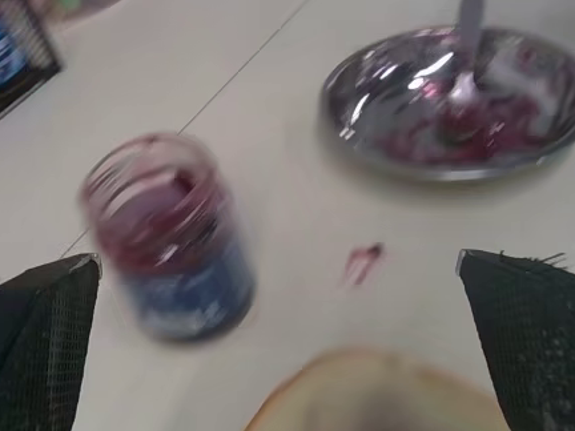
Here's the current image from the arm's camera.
Question: Give the 3D distance separating the surface at (346, 426) and the spoon seen at (466, 44).
[A] 0.113 m [B] 0.244 m
Answer: [B]

Question: Give the 3D distance separating the surface at (374, 287) and the surface at (292, 422).
[A] 0.080 m [B] 0.362 m [C] 0.038 m [D] 0.170 m
Answer: [A]

Question: Give the 3D distance separating the surface at (81, 358) and the surface at (471, 307).
[A] 0.070 m [B] 0.147 m
Answer: [A]

Question: Give the 3D distance separating the surface at (63, 315) and the surface at (272, 193).
[A] 0.456 m [B] 0.227 m
Answer: [B]

Question: Depth reading at the spoon seen at (466, 44)?
[A] 2.502 m [B] 0.331 m [C] 1.275 m [D] 0.650 m
Answer: [B]

